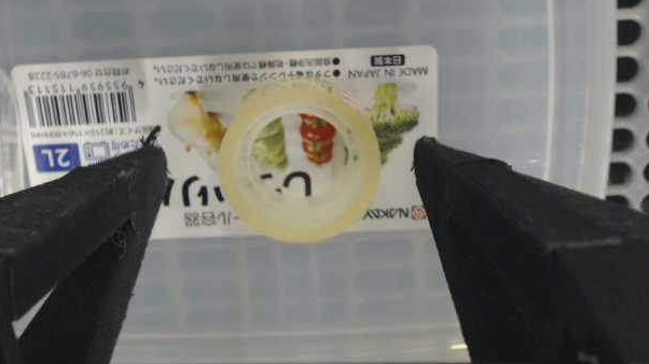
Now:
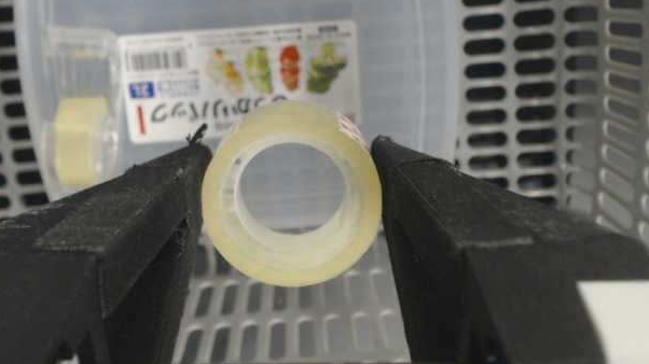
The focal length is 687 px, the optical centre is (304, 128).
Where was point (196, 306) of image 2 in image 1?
out of view
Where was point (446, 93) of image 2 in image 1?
[587, 173]
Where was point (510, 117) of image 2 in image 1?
[639, 179]
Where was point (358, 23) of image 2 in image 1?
[441, 51]
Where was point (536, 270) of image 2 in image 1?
on the gripper
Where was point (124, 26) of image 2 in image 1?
[23, 48]
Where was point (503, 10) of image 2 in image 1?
[644, 18]
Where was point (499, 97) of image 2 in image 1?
[624, 147]
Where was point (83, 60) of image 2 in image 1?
out of view
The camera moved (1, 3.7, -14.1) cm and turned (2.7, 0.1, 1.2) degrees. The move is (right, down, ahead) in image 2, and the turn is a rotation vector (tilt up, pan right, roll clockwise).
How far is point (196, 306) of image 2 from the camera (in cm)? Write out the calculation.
Same point in image 1: out of view, so can't triangulate
Estimated depth ≈ 40.8 cm
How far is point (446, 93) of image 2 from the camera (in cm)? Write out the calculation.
Same point in image 1: (587, 173)
Lens distortion: small
Corrected for the turn = (587, 173) rotated by (-2.7, -0.1, -1.2) degrees = (588, 200)
Parallax in x = 588 − 446 = 142 px
Pixels from centre = 588 − 304 = 284 px
Depth = (focal length × move right − pixels from centre × move ahead) ÷ parallax = (687 × 1 − 284 × (-14.1)) ÷ 142 = (687 − (-4004.4)) ÷ 142 = 4691.4 ÷ 142 = 33.0 cm
